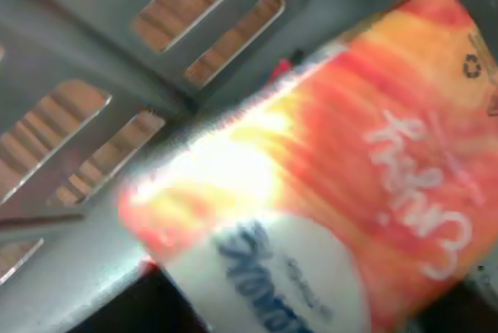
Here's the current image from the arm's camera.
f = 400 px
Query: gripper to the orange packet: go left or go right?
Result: right
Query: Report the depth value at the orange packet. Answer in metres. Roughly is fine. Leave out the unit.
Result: 0.06
